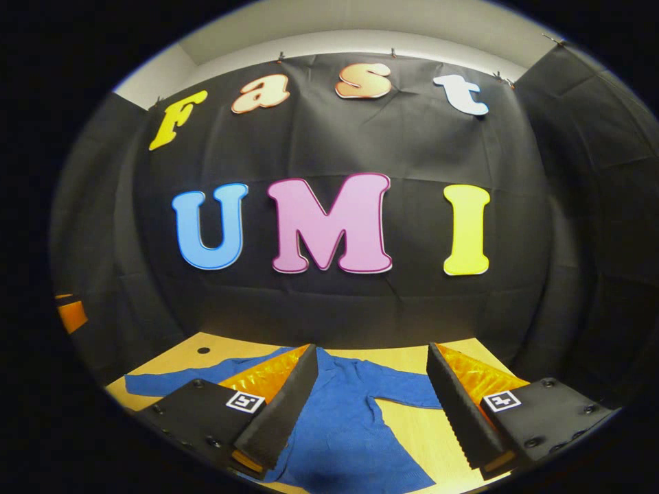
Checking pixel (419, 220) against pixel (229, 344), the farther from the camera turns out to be pixel (229, 344).
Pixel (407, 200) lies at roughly 557 mm from the camera.
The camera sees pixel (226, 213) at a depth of 636 mm.
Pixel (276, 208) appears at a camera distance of 611 mm.
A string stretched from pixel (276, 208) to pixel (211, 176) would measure 299 mm.
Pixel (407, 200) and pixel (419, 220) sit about 72 mm from each other.
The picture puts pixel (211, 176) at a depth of 637 mm.
